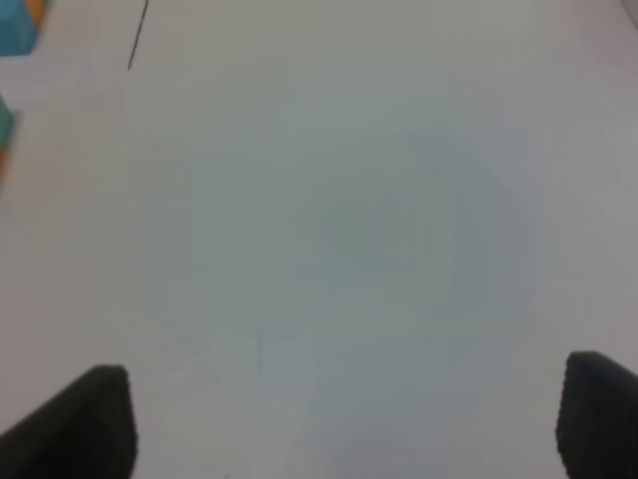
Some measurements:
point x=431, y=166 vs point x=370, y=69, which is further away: Point x=370, y=69.
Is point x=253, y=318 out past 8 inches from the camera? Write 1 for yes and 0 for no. 1
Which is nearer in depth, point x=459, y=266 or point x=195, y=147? Point x=459, y=266.
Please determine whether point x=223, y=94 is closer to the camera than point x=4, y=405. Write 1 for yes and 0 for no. 0
